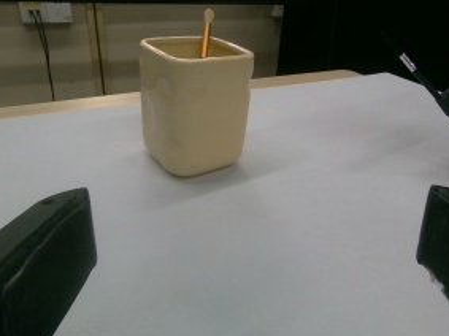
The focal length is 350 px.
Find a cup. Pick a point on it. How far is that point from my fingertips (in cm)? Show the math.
Where the fingertips would meet: pixel (252, 200), depth ≈ 11.4 cm
Cup: pixel (195, 87), depth ≈ 27.1 cm
Forward = object depth - fingertip depth = 27.1 - 11.4 = 15.7 cm
Right of the fingertips ≈ -3.1 cm
Down from the fingertips ≈ -7.8 cm
Straight-line distance = √(forward² + right² + down²) = √(15.7² + (-3.1)² + (-7.8)²) = 17.8 cm
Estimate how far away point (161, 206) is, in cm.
28.5
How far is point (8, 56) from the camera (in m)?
1.249
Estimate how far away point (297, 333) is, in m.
0.197
